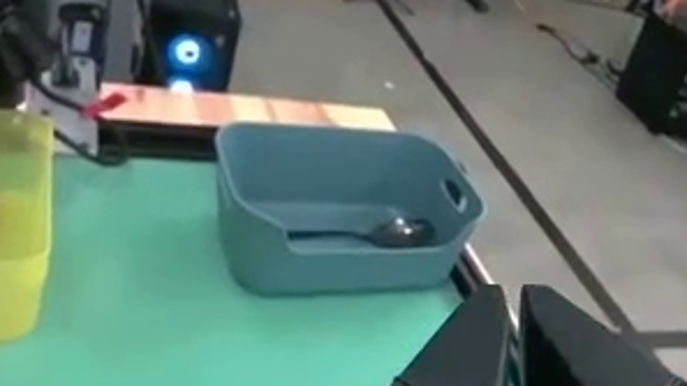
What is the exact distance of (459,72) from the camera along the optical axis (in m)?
3.562

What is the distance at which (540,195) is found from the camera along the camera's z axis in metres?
2.659

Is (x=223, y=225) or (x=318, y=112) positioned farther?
(x=318, y=112)

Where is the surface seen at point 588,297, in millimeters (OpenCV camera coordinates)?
(731, 310, 2163)

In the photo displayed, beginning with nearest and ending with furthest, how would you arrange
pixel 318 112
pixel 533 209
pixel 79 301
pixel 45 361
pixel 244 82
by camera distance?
pixel 45 361
pixel 79 301
pixel 318 112
pixel 533 209
pixel 244 82

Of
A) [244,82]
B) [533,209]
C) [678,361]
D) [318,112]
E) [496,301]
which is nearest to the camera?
[496,301]

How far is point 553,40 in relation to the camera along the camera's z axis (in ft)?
14.469

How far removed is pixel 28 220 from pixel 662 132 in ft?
11.037

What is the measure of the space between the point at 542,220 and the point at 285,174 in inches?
78.88

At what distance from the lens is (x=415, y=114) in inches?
118.76

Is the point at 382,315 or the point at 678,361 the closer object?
the point at 382,315

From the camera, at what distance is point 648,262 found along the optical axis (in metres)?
2.400

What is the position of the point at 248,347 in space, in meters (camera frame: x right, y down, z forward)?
(-0.062, 0.106, 0.530)

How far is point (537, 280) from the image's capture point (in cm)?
219.1

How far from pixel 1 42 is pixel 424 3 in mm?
4046

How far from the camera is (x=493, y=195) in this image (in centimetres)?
258.4

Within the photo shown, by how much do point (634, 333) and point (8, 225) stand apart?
1.847m

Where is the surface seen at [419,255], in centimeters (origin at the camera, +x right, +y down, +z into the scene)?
(6.1, 4.9, 59.0)

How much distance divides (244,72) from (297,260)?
2537 mm

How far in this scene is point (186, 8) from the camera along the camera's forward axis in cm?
205.4

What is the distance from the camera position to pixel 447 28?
4083 millimetres

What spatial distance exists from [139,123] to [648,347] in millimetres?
1715

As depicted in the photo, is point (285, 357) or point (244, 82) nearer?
point (285, 357)
